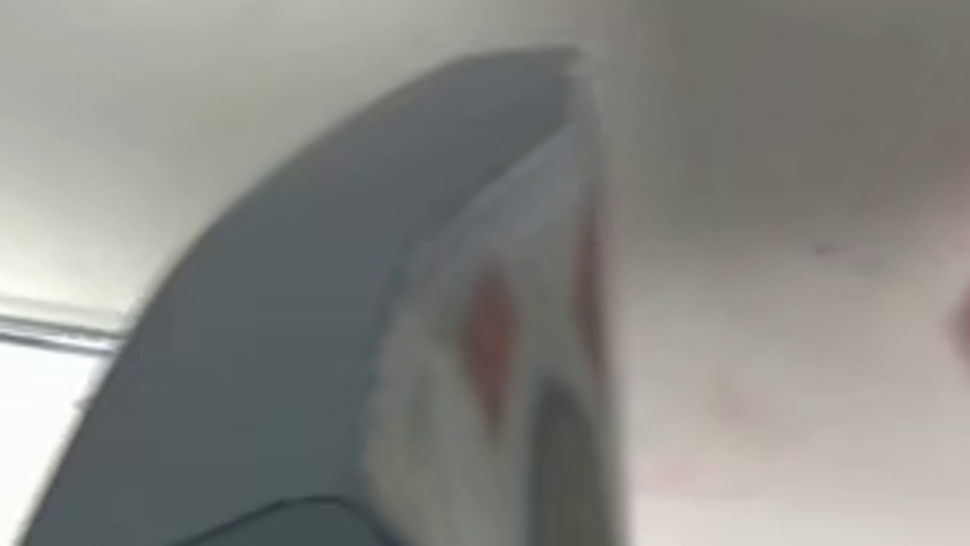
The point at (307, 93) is 0.0 centimeters above the table.
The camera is 18.9 centimeters above the table.
